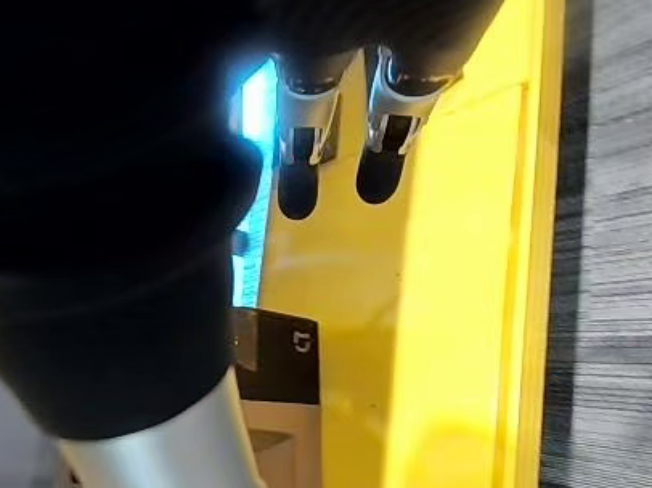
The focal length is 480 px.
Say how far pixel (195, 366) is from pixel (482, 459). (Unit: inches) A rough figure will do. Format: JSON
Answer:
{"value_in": 18}
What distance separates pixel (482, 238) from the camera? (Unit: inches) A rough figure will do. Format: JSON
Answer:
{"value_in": 20}
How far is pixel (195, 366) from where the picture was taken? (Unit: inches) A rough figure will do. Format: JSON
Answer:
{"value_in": 3}
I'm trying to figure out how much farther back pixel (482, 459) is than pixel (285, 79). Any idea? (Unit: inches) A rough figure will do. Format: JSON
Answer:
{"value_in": 13}
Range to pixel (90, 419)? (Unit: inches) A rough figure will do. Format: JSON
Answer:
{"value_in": 3}
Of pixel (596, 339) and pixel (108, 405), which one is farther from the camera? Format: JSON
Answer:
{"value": "pixel (596, 339)"}
